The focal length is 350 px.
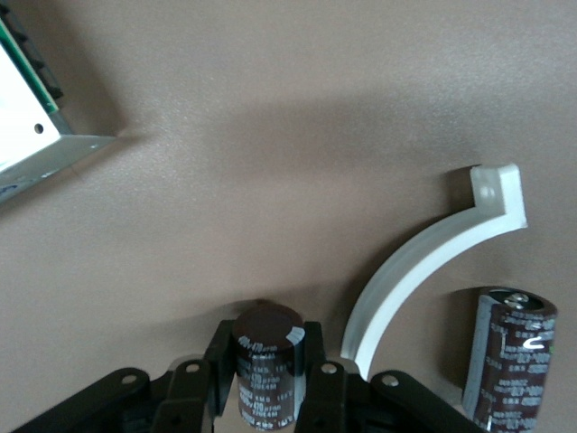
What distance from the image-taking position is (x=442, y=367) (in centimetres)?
17.9

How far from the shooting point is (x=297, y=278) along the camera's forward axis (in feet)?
0.54

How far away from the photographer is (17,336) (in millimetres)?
166

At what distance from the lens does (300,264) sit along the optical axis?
16.3 cm

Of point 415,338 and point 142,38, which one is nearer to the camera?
point 142,38

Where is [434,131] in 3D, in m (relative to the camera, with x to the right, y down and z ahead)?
(0.064, -0.037, 0.153)

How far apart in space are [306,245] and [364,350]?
0.05 meters

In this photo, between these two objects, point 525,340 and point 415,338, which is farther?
point 415,338

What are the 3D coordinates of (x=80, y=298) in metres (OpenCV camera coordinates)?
(-0.097, 0.038, 0.163)

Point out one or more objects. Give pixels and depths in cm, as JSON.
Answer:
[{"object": "dark brown capacitor", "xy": [266, 371], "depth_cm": 13.1}]

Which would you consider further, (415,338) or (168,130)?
(415,338)

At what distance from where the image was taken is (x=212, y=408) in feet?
0.38

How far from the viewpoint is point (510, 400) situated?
152 millimetres

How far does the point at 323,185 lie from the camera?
15.6cm

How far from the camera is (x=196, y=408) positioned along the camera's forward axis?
0.293 feet

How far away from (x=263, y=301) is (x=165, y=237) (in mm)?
54

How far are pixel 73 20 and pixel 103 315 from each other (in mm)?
127

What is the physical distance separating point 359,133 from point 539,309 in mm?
107
